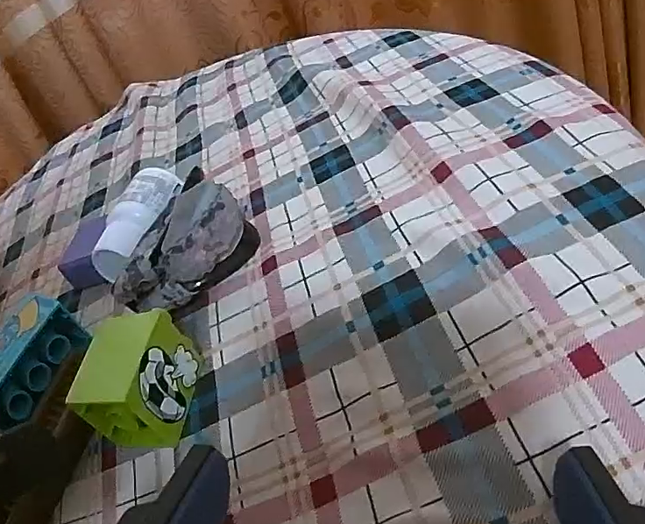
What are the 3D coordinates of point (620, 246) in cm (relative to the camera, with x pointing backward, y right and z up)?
(-15.1, 9.3, 0.6)

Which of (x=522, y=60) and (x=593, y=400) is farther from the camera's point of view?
(x=522, y=60)

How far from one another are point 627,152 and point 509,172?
48 mm

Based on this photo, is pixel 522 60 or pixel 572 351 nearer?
pixel 572 351

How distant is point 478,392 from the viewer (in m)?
0.139

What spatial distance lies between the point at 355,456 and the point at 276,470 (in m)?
0.026

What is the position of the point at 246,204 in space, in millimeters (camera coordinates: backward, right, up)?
(-270, -38, 29)

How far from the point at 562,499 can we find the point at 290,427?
0.089 metres

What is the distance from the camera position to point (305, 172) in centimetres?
26.9

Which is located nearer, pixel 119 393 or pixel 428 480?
pixel 428 480

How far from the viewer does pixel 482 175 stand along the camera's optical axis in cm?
20.1

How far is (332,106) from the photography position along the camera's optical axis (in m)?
0.305

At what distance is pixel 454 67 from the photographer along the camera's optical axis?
279mm

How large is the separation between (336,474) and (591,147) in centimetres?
15.4

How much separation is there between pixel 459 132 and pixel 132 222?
0.156 m

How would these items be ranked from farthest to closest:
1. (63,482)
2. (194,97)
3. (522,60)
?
1. (194,97)
2. (522,60)
3. (63,482)

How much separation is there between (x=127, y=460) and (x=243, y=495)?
0.057 m

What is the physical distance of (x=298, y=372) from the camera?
6.94 inches

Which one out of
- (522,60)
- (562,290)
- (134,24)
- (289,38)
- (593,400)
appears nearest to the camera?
(593,400)

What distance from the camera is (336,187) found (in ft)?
0.804

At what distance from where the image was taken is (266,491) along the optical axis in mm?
148

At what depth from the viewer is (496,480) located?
0.117 m

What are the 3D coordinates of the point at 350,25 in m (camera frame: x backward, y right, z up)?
(-0.639, 0.028, 0.300)
